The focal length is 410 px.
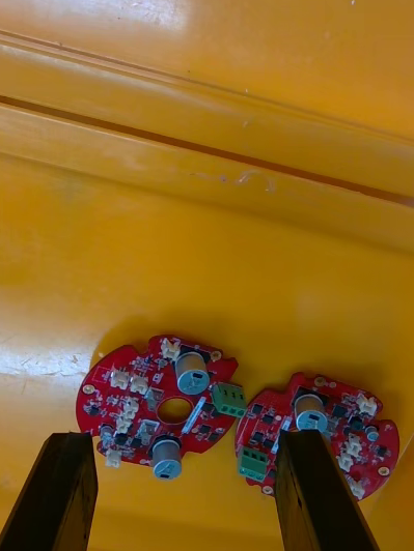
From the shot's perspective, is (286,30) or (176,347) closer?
(286,30)

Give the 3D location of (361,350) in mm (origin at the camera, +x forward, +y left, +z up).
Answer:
(230, -85, -41)

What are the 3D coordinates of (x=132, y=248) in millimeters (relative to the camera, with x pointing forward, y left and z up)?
(201, 37, 14)

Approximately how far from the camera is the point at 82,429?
0.229 metres

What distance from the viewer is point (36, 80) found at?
11.3 cm

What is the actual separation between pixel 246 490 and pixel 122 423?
101mm

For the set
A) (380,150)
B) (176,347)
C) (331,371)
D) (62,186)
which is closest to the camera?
(380,150)

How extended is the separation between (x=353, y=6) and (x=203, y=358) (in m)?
0.176

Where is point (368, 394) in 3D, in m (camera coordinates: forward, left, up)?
(0.227, -0.087, -0.064)

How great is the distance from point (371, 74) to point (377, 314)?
0.119m

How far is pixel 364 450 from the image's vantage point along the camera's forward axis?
237 millimetres

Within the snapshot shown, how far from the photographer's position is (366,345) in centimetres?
22.8

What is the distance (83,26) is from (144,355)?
0.156 meters

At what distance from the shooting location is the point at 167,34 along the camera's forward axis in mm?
165

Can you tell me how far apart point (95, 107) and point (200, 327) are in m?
0.133

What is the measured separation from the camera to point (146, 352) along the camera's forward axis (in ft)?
0.698

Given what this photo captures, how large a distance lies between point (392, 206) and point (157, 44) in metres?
0.116

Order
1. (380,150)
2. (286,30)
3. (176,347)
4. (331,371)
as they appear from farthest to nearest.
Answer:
(331,371)
(176,347)
(286,30)
(380,150)

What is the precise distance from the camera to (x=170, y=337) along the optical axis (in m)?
0.212

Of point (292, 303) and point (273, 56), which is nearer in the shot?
point (273, 56)

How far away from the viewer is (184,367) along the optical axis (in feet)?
0.665

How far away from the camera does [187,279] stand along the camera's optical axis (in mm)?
209

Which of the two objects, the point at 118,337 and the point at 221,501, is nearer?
the point at 118,337
